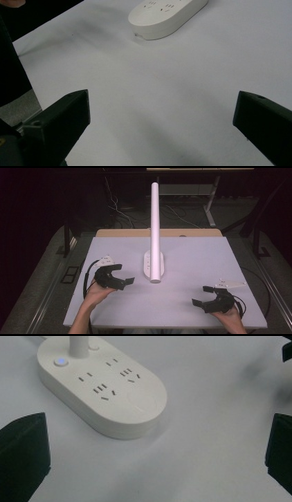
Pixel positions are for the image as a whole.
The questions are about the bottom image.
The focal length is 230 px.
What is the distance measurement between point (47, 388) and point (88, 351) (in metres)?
0.07

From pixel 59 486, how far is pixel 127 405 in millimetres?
103

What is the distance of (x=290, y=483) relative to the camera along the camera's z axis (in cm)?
8.1

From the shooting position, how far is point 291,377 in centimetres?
41.5

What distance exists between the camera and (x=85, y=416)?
0.25 metres

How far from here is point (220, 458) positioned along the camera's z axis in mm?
270

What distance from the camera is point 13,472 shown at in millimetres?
66

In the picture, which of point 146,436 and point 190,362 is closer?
point 146,436

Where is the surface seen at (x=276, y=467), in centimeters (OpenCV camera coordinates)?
(4.7, 1.7, 8.5)

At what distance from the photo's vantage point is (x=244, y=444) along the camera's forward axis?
0.958 ft

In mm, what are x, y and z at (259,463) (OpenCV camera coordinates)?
(134, 52, 279)

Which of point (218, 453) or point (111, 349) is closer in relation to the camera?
point (218, 453)

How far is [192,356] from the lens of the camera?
38.8 cm

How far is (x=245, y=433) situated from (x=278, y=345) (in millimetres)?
292

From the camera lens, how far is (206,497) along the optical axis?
236mm

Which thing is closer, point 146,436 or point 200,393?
point 146,436

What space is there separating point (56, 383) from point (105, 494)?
0.13 m
